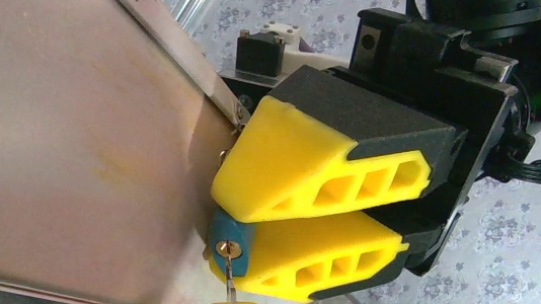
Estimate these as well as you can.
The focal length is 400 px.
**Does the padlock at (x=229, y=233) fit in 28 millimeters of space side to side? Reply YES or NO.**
YES

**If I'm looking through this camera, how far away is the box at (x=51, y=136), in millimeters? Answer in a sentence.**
That's 83 millimeters.

